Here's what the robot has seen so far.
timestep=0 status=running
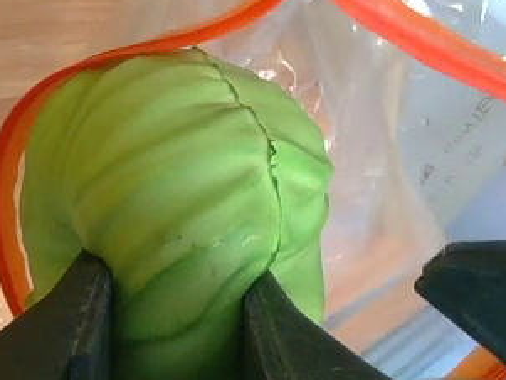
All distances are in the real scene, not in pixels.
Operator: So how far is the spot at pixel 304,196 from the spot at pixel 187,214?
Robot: roughly 1.0 inches
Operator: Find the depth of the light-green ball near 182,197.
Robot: roughly 4.5 inches
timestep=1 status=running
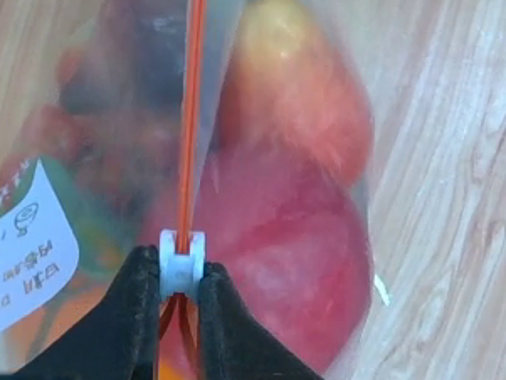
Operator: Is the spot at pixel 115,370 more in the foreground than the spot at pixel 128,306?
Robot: yes
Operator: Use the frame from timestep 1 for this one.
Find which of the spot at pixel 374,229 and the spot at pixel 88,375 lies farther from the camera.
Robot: the spot at pixel 374,229
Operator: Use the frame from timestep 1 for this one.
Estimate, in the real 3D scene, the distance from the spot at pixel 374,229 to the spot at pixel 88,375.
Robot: roughly 11.6 inches
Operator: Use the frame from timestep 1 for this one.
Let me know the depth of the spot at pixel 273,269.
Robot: roughly 7.2 inches
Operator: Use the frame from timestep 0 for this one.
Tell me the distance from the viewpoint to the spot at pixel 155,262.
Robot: roughly 4.4 inches
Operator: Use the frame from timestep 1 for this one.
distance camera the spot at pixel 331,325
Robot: roughly 7.6 inches
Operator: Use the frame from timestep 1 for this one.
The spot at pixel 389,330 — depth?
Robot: roughly 14.1 inches
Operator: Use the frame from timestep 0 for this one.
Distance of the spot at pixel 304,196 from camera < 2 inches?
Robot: no
